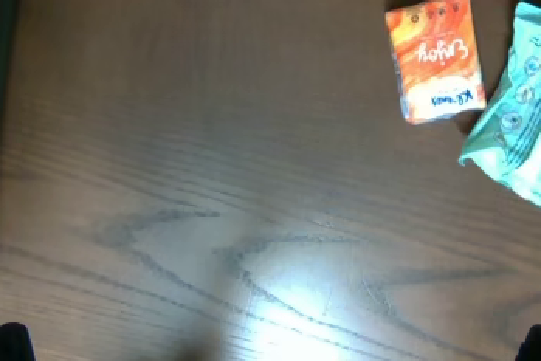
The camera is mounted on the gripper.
To center on the package at (433, 34), the arm must translate right.
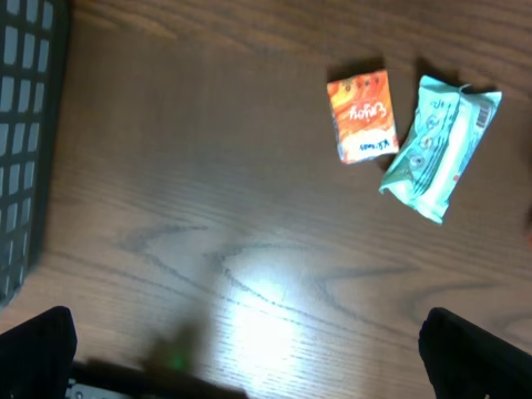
To center on the package at (454, 116), the arm must translate right.
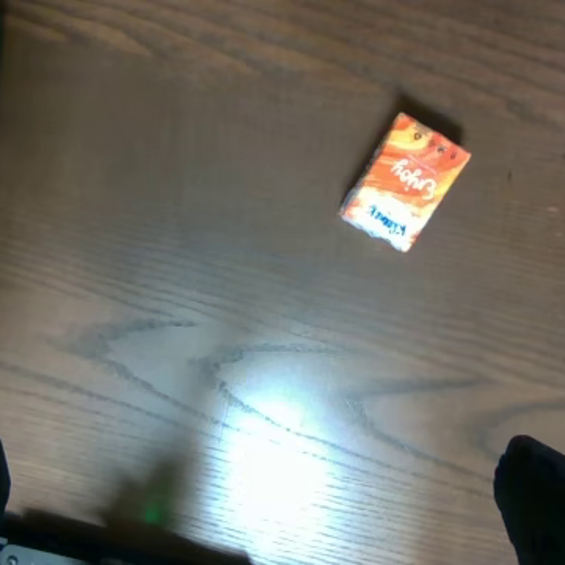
To center on the orange box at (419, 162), the arm must translate right.
